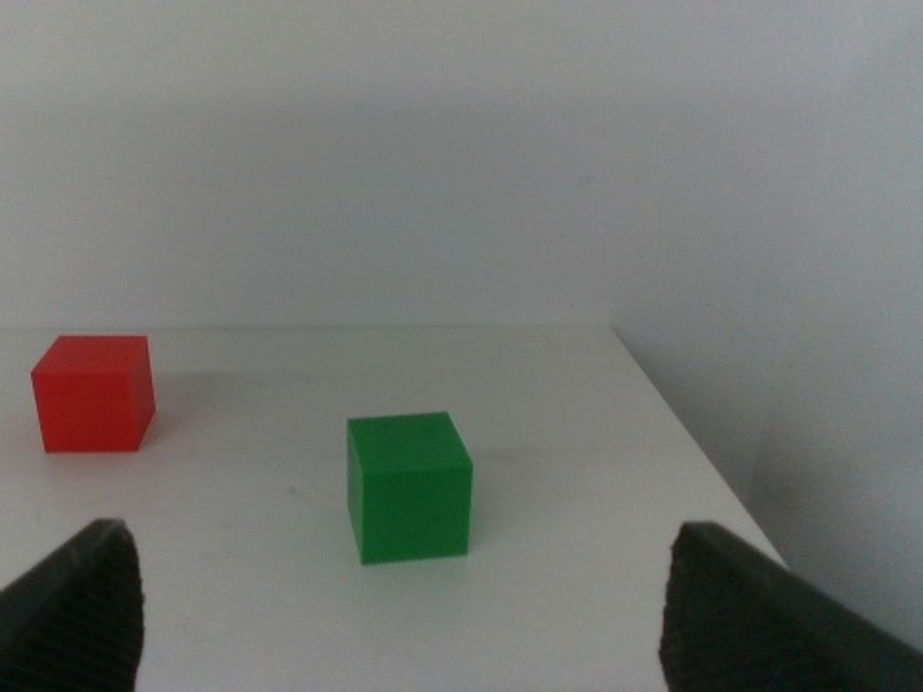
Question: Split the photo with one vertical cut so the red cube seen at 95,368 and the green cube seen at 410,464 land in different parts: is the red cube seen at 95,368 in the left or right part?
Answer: left

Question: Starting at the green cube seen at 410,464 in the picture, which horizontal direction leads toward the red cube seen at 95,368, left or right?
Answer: left

